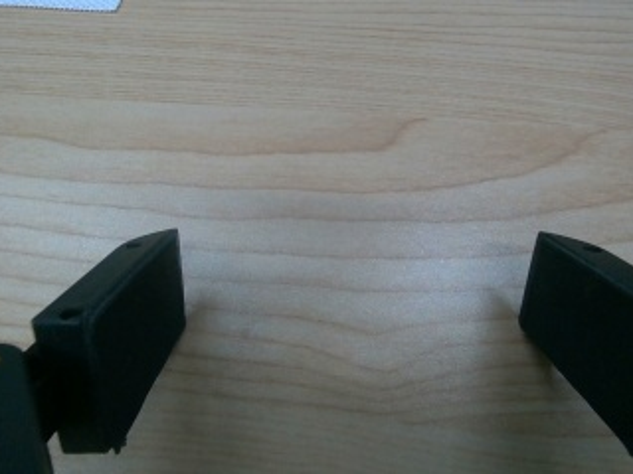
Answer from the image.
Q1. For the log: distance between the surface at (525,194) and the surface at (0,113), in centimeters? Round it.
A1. 16 cm

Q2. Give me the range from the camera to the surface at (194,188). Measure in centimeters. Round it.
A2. 12 cm

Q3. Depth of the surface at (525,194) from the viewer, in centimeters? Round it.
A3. 12 cm

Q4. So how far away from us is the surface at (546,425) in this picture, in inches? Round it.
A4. 4 in

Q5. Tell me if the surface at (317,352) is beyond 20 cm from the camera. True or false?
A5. False

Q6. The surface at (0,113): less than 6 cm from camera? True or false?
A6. False

